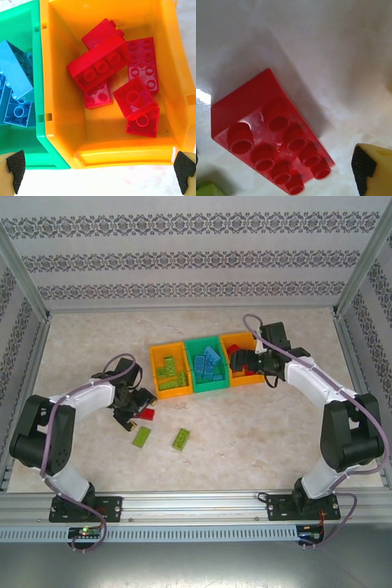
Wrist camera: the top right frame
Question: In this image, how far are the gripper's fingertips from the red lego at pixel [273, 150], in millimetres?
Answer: 15 mm.

